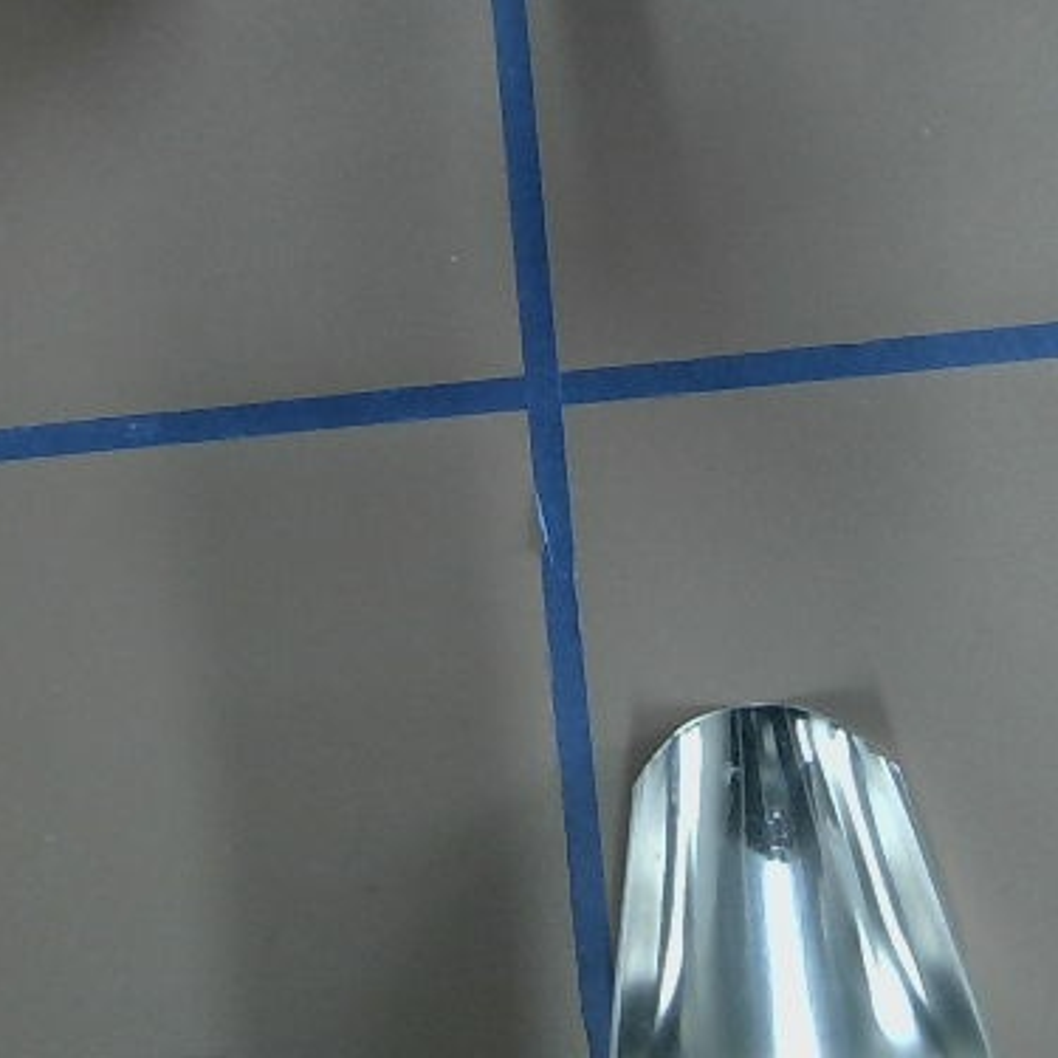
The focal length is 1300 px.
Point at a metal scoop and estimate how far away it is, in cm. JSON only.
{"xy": [788, 901], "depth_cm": 35.1}
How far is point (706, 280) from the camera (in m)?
0.377
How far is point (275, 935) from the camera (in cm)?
38.0
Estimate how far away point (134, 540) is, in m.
0.390
